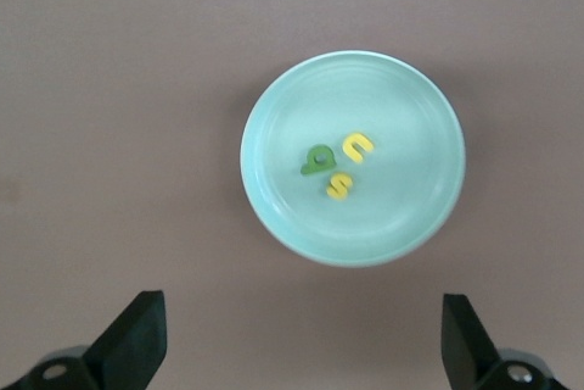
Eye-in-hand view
1. How far are the pincers' tips from the green plate at pixel column 410, row 218? Measure in inches. Roughly is fine.
11 in.
